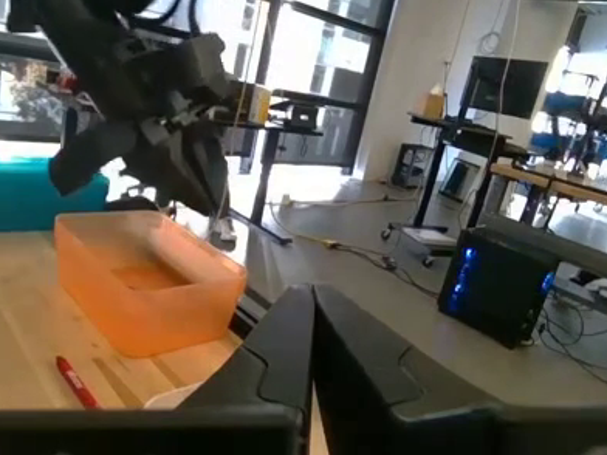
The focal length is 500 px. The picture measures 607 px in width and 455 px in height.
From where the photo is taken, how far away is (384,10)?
16.219 ft

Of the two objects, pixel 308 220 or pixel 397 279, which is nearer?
pixel 397 279

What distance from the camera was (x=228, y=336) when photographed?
490 mm

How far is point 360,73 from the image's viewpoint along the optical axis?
505.7 cm

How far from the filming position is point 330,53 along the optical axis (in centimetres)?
477.2

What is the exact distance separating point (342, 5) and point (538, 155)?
236.6cm

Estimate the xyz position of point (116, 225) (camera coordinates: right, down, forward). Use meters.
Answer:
(-0.212, -0.003, 0.555)

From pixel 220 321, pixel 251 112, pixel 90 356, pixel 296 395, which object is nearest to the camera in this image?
pixel 296 395

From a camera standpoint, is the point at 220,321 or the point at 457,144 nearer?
the point at 220,321

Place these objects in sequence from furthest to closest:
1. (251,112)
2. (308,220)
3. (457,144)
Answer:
(308,220)
(457,144)
(251,112)

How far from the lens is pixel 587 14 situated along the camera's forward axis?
4874mm

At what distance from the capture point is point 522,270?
8.574ft

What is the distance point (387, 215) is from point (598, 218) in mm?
1907

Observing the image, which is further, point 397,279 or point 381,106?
point 381,106

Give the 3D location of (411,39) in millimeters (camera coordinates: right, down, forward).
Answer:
(1063, -1873, 5030)

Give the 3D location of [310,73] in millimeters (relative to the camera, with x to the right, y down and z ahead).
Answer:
(60, -1454, 4725)

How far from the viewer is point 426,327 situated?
8.818ft

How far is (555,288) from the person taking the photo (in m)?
2.952

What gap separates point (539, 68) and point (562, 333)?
1.618 m

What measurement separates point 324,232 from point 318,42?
6.344 ft

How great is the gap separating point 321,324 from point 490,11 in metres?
5.727

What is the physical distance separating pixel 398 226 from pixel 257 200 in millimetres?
1124

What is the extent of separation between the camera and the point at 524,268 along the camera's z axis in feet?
8.552
